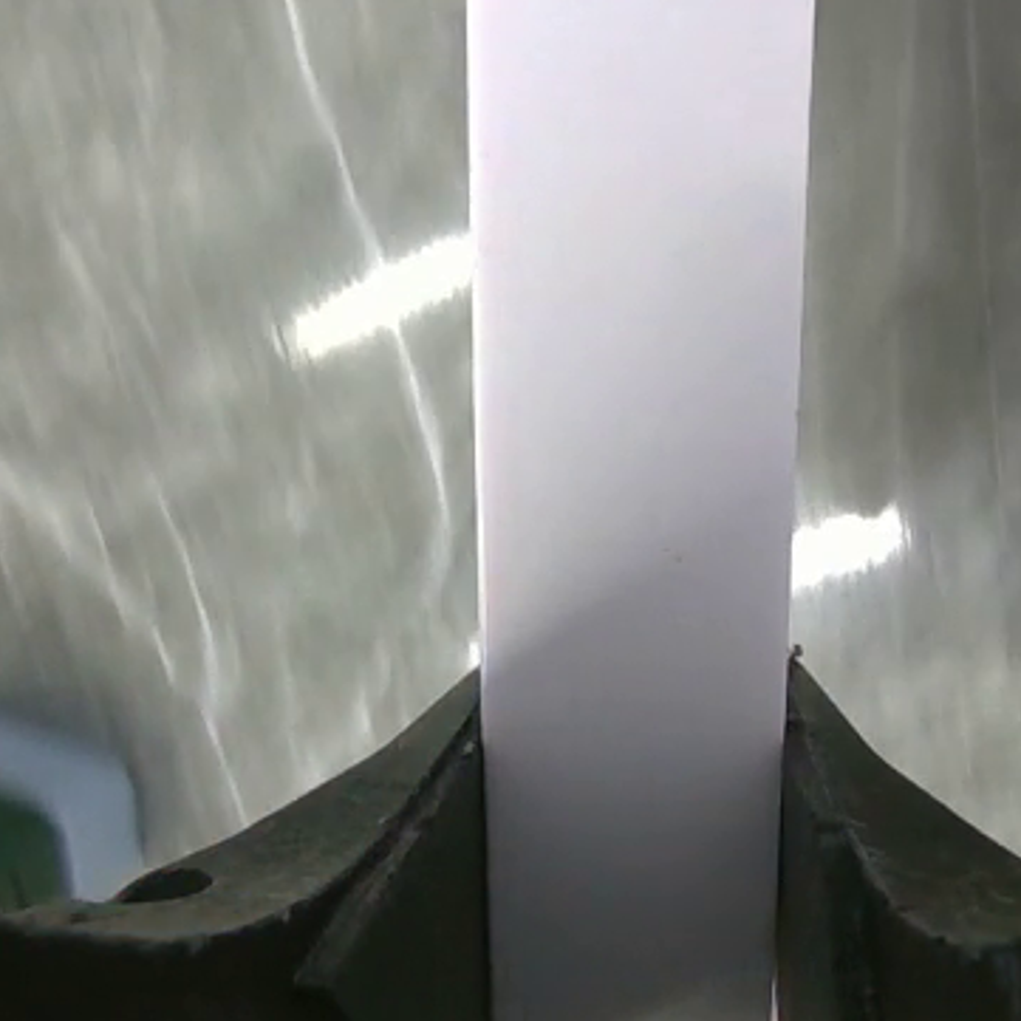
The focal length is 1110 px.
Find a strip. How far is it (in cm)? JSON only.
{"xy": [643, 1], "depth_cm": 10.0}
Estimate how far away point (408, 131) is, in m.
0.213
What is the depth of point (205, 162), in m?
0.228
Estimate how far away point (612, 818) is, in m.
0.118
